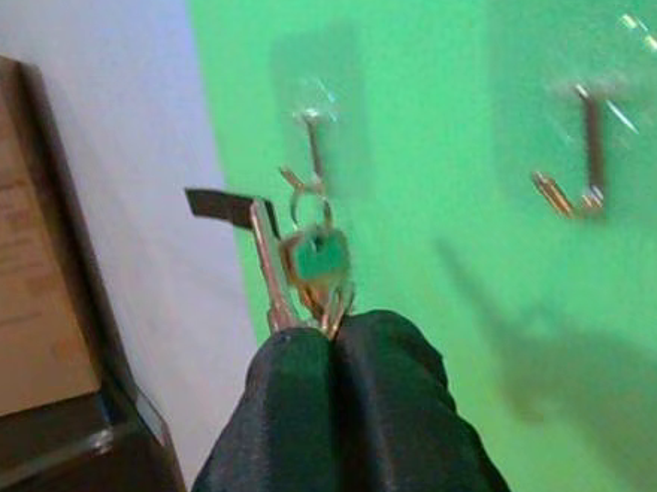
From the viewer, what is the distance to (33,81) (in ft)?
2.277

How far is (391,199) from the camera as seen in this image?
18.8cm

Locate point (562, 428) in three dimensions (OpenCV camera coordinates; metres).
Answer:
(0.059, 0.046, 0.154)

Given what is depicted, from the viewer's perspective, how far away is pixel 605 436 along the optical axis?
0.473 feet

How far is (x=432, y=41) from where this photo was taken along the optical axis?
15.7 centimetres

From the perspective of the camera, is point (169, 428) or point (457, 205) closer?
point (457, 205)

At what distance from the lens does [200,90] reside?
301 millimetres

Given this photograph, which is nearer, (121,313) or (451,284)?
(451,284)

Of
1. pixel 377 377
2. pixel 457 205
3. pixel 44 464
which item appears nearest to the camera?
pixel 377 377

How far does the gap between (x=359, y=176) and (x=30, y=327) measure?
1.999ft

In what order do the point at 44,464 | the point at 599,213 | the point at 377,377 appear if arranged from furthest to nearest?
the point at 44,464 → the point at 599,213 → the point at 377,377

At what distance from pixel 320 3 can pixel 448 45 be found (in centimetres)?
5.8

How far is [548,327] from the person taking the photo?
0.489ft

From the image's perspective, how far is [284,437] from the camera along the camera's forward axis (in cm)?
6.5

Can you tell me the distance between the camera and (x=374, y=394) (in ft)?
0.240

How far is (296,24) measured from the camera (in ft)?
0.682

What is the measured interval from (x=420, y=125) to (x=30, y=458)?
2.043 ft

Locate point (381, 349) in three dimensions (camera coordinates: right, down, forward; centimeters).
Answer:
(0.7, 1.4, 8.3)

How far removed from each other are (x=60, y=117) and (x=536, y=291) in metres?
0.612

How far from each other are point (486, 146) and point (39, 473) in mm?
617

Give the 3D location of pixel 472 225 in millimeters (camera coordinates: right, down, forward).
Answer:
(37, -5, 161)

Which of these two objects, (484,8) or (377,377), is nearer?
(377,377)
